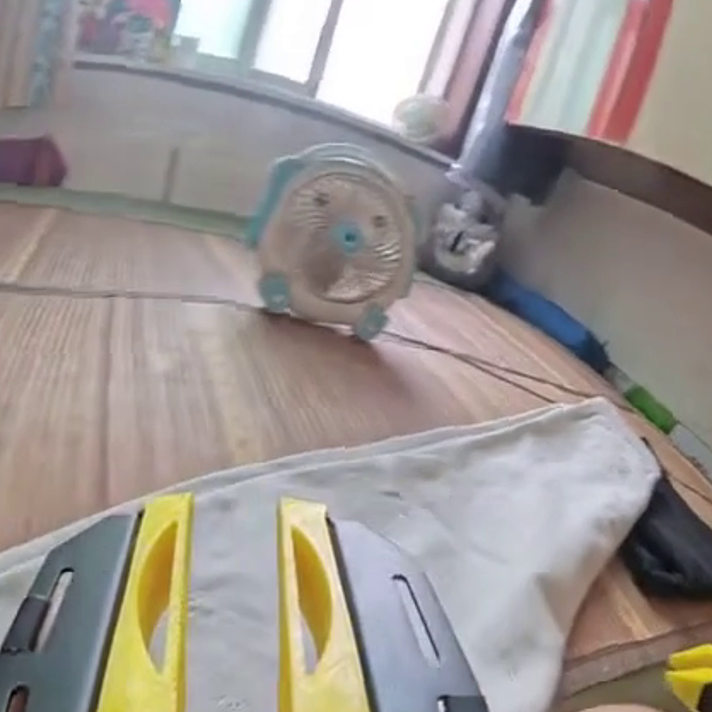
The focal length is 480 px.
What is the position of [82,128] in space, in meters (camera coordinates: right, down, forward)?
(-0.913, -0.911, 1.554)

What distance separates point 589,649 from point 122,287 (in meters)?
0.891

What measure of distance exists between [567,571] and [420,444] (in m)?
0.239

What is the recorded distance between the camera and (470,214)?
215.4 cm

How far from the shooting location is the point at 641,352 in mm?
1827

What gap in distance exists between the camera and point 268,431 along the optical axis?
1.778 feet

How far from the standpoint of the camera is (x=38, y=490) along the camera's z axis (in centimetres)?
33.0

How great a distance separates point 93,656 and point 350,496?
41.4 centimetres

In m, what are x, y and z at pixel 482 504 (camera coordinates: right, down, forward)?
(0.147, 0.158, 0.526)

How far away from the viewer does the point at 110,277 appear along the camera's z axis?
2.786ft

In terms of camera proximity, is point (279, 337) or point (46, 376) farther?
point (279, 337)

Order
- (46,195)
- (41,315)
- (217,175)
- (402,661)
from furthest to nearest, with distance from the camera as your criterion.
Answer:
(217,175), (46,195), (41,315), (402,661)

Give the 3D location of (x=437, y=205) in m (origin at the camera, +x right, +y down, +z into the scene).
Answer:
(0.384, -0.697, 2.254)

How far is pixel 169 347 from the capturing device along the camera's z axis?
0.640m

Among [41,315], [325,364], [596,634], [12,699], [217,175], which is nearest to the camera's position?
[12,699]

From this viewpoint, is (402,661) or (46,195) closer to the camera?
(402,661)

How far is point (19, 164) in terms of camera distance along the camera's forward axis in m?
1.475

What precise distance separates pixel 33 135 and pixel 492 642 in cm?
199.4

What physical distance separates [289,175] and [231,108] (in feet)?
3.802

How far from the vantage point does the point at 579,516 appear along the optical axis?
0.565 metres

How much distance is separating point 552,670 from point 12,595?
16.53 inches

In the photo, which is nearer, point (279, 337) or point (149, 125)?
point (279, 337)

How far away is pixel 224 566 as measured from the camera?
31.8cm
